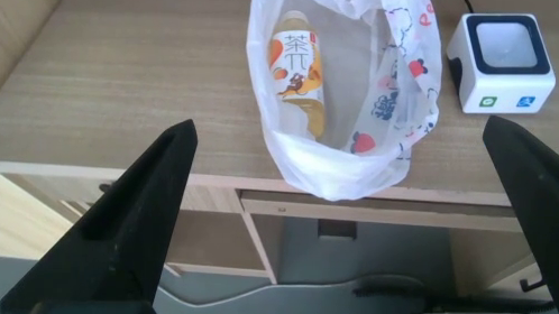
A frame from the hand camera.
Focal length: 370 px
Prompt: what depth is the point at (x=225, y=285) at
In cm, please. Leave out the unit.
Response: 105.6

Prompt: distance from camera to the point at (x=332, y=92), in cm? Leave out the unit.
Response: 46.7

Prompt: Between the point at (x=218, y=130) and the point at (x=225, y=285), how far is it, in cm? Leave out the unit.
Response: 72.2

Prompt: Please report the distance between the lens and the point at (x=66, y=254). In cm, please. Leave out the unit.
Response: 8.1

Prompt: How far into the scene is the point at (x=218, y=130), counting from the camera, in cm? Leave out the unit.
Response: 45.3

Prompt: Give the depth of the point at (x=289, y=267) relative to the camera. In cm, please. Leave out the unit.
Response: 106.7

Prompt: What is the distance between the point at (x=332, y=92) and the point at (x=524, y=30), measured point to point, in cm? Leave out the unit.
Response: 24.5

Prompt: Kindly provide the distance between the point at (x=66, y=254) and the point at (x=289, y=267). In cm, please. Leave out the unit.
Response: 103.3

